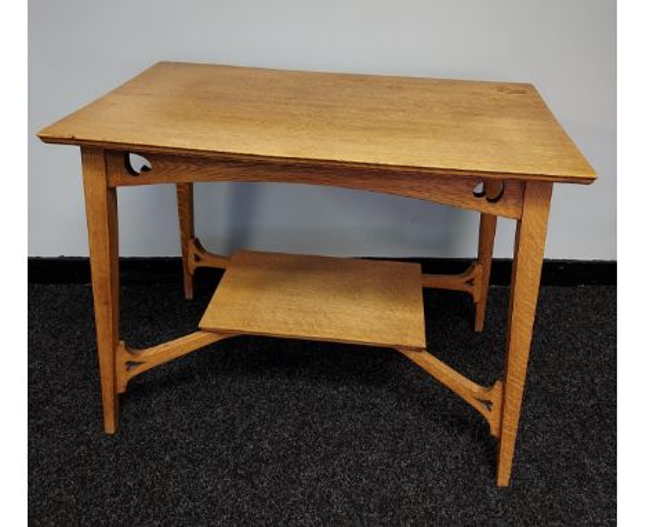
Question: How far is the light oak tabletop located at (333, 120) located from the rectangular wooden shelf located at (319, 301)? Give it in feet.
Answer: ~1.3 feet.

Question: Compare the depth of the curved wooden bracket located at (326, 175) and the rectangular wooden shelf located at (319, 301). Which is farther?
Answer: The rectangular wooden shelf.

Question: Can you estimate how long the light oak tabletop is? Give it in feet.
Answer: ~3.1 feet.

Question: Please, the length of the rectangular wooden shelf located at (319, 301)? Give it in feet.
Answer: ~1.3 feet.

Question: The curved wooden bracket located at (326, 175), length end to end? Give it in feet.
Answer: ~2.3 feet.

